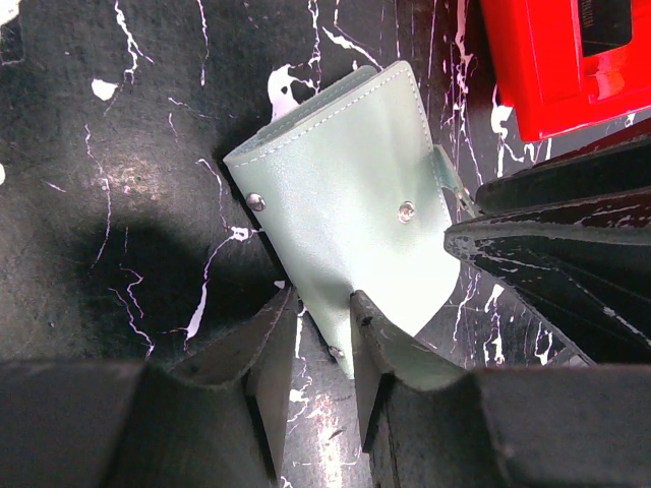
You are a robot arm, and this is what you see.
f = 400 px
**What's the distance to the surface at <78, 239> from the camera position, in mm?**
approx. 110mm

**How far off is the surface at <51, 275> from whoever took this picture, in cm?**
approx. 10.7cm

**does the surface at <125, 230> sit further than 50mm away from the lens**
yes

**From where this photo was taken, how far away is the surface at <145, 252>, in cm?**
approx. 12.1cm

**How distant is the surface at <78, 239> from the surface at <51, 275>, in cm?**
approx. 1.2cm

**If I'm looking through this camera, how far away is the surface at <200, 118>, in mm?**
approx. 124mm

